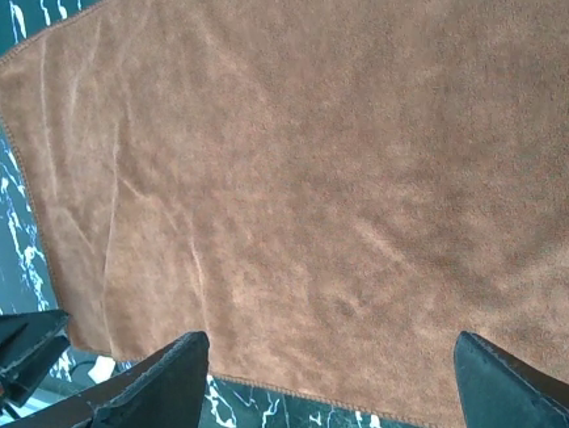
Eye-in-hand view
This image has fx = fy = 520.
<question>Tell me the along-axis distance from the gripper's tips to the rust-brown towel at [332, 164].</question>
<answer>0.164 m</answer>
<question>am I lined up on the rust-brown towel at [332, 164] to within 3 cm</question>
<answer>no</answer>
